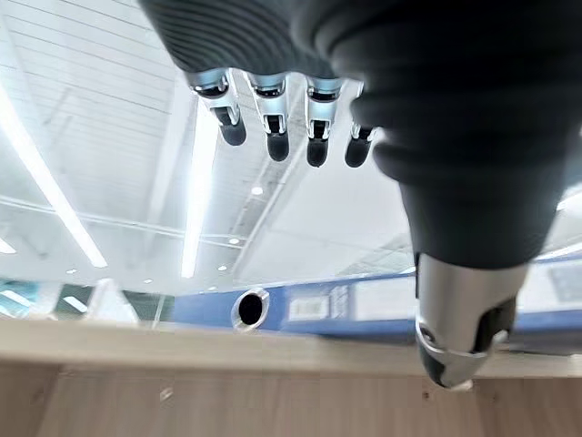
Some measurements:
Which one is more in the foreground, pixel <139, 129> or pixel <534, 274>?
Pixel <534, 274>, I think.
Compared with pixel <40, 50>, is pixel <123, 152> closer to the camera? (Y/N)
N
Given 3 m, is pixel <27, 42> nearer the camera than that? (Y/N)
Y
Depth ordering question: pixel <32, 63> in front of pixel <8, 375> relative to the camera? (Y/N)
N
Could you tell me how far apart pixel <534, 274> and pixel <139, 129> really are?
Best guess: 2.42 m.
